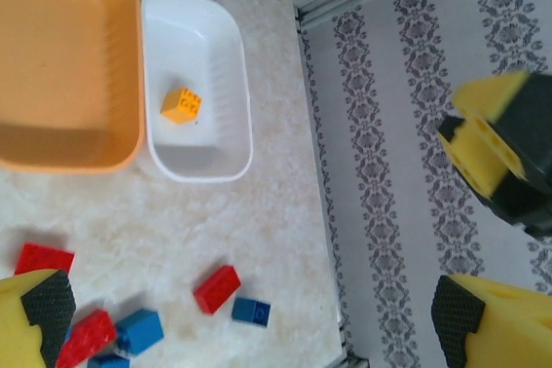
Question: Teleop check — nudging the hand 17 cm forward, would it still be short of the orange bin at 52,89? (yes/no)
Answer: yes

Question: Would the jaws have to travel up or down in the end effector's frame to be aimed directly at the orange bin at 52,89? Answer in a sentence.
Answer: To aim directly at the orange bin at 52,89, the end effector must shift, in its own frame, down.

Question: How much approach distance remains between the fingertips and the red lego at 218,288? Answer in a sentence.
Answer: Along the tool axis, the red lego at 218,288 sits beyond the tool tip by 30.0 cm.

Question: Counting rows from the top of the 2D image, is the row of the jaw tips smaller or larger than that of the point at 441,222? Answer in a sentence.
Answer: The row number is larger for the jaw tips.

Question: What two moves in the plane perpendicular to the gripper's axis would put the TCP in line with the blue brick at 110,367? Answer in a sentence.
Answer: The in-plane displacement from the gripper axis to the blue brick at 110,367 amounts to 14.0 cm left and 28.5 cm down.

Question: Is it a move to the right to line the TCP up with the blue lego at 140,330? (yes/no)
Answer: no

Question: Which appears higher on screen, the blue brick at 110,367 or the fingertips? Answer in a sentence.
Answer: In the picture, the fingertips appear higher than the blue brick at 110,367.

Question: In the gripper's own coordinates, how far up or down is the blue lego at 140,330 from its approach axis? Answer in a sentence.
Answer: The TCP, moving up or down in the end effector's frame to center on the blue lego at 140,330, needs to go 27.6 cm down.

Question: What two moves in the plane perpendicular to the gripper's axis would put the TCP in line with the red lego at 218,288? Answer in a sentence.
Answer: The alignment correction needed for the red lego at 218,288 in the gripper frame is 4.4 cm left and 30.8 cm down.

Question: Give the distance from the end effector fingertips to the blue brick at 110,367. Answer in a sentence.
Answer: Measured at the fingertips, my distance to the blue brick at 110,367 is 36.2 cm.

